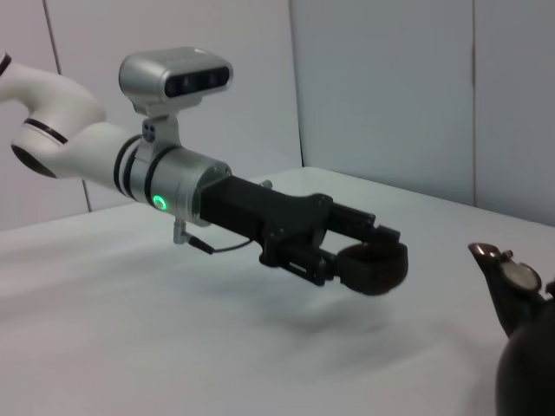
<question>Point (278, 61) and the teacup located at (373, 264): which of them is farther from the lens?</question>
<answer>point (278, 61)</answer>
<question>Does the camera see point (335, 368) at a greater distance than point (342, 130)? Yes or no?</question>
<answer>No</answer>
<question>Which of point (134, 16) and point (53, 327) is at the front, depth-wise?</question>
<answer>point (53, 327)</answer>
